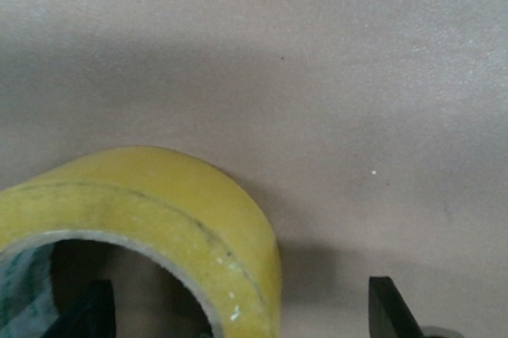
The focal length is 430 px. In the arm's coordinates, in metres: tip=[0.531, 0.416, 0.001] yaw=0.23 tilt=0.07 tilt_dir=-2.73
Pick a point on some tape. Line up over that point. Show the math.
Tape: at (157, 202)
Going straight down, the gripper lands at: (242, 286)
Offset right in the picture ≈ -0.016 m
Offset up in the picture ≈ 0.047 m
Picture right, in the arm's axes = (cos(yaw), sin(yaw)) = (cos(0.23), sin(0.23)) = (0.974, 0.228)
Picture up, in the arm's axes = (-sin(yaw), cos(yaw)) = (-0.228, 0.974)
Move = offset right · picture right + offset up · picture up = -0.016 · (0.974, 0.228) + 0.047 · (-0.228, 0.974) = (-0.026, 0.042) m
Target = tip + move = (0.531, 0.416) + (-0.026, 0.042) = (0.505, 0.458) m
Length of the move = √((-0.026)² + 0.042²) = 0.049 m
Lined up before the move (within 0.02 m)? 0.049 ≥ 0.02, so no
